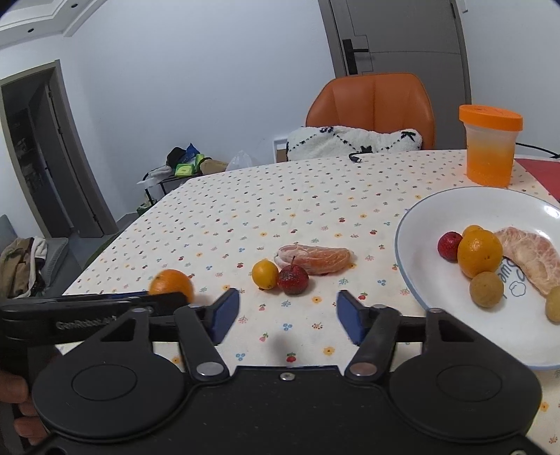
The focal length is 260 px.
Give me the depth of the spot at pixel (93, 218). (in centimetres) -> Roughly 234.4cm from the viewpoint.
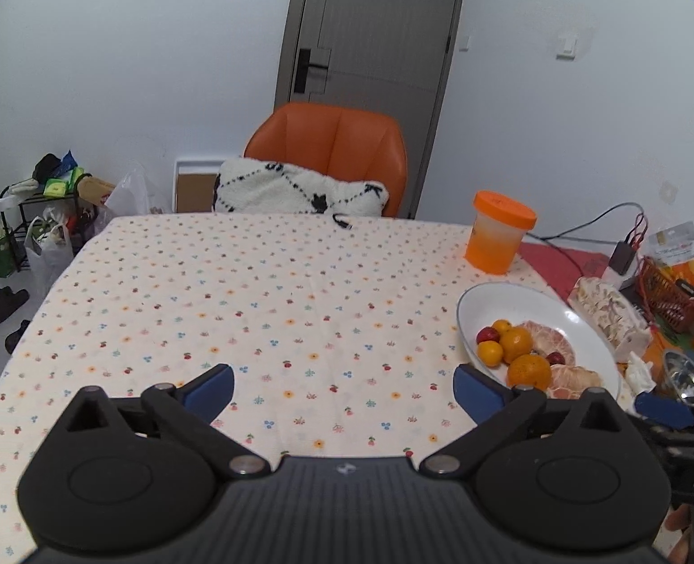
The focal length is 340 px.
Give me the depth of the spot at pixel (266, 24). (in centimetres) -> Roughly 121.5cm from the viewpoint.
